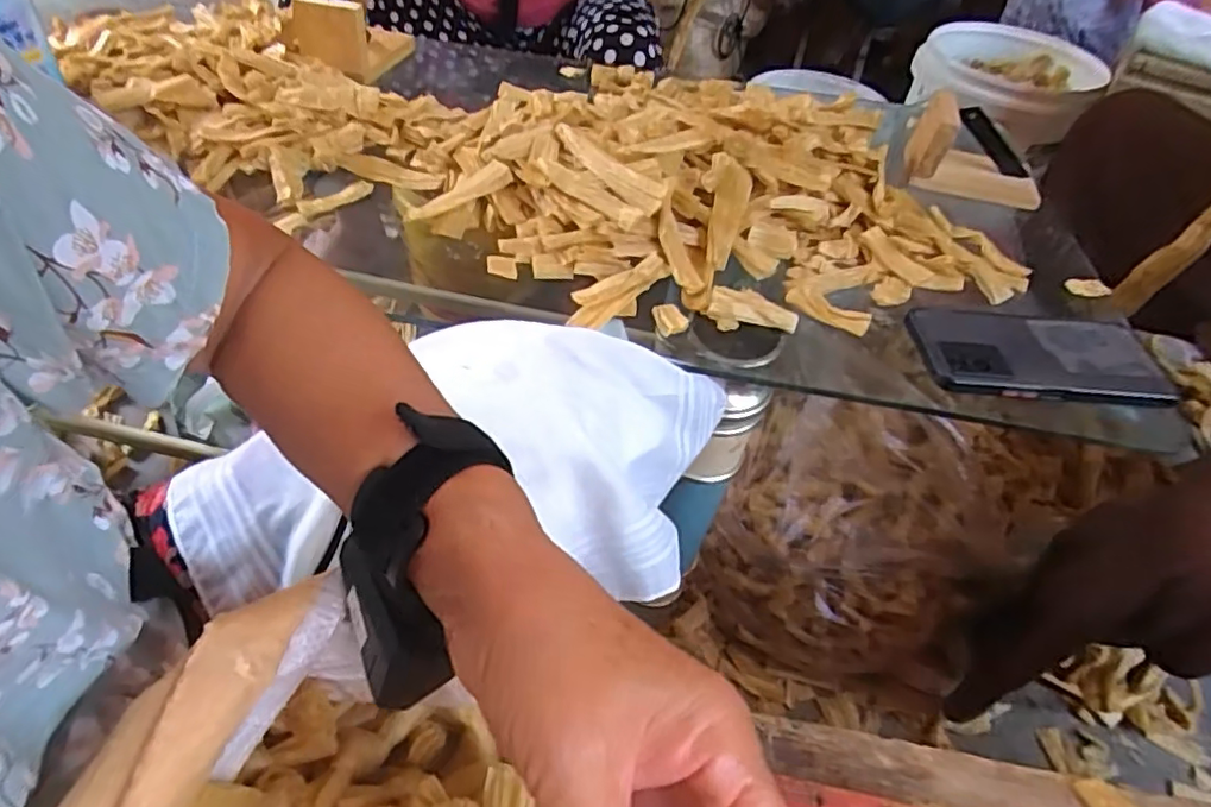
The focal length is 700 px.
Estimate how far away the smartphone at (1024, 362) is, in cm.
49.3
